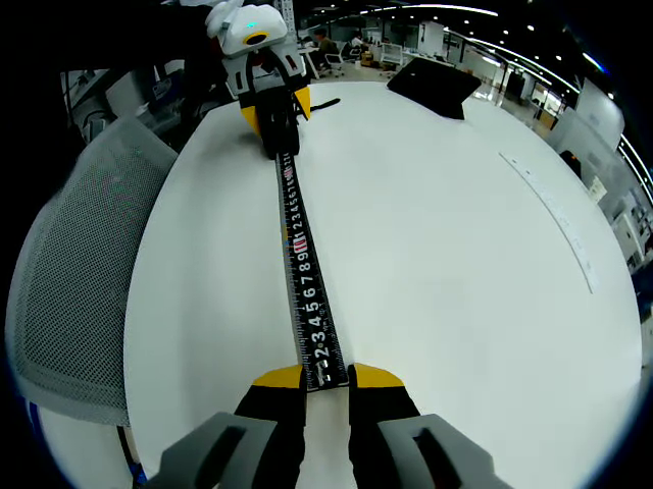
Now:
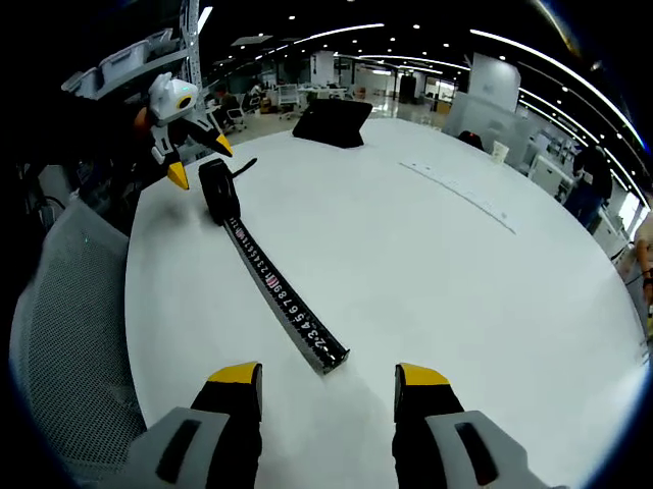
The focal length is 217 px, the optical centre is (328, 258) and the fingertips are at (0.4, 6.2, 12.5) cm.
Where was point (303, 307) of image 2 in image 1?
[322, 295]
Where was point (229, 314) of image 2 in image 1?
[240, 266]
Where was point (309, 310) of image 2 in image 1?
[327, 302]
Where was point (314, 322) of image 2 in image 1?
[327, 322]
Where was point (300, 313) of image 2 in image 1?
[315, 301]
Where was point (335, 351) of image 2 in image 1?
[334, 371]
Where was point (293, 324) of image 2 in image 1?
[301, 309]
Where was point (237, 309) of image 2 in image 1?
[251, 262]
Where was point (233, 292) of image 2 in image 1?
[255, 241]
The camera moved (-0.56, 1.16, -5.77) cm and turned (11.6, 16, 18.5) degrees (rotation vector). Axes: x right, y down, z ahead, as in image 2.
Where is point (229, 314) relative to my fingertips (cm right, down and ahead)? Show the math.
In image 1: (240, 266)
Lens distortion: too large to triangulate
Depth ≈ 19.5 cm
Right of the camera ≈ -9.8 cm
Down from the camera ≈ 5.5 cm
From the fingertips = (right, down, depth) − fingertips = (-9.8, 5.5, 19.5) − (0.4, 6.2, 12.5) = (-10.2, -0.7, 7.0) cm
Would the fingertips close on that exact spot? no
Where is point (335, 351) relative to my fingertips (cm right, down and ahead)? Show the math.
In image 1: (334, 371)
Lens distortion: small
Corrected for the turn = (334, 371) rotated by (-11.6, -16, -18.5) degrees = (319, 436)
Parallax in y = 436 − 351 = 85 px
Pixels from centre = 436 − 258 = 178 px
Depth = (focal length × move down − pixels from centre × move ahead) / parallax = (217 × 1.16 − 178 × (-5.77)) / 85 = (251.72 − (-1027.06)) / 85 = 1278.78 / 85 = 15.0 cm
Right of the camera ≈ 0.6 cm
Down from the camera ≈ 6.8 cm
From the fingertips = (right, down, depth) − fingertips = (0.6, 6.8, 15.0) − (0.4, 6.2, 12.5) = (0.2, 0.6, 2.5) cm
Would the fingertips close on that exact spot? no
